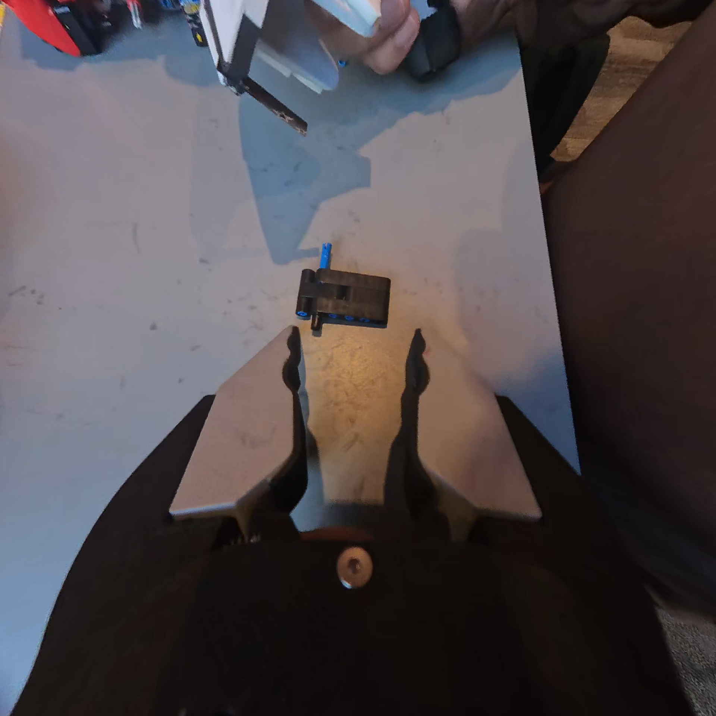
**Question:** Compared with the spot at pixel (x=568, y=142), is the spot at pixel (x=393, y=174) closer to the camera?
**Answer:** yes

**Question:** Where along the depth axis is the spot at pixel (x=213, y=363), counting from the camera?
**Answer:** approximately 14.9cm

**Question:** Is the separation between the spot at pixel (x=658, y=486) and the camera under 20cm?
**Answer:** yes

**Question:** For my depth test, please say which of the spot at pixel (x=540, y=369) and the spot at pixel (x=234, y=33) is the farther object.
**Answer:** the spot at pixel (x=540, y=369)

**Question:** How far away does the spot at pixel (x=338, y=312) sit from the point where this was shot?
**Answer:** approximately 14.4cm

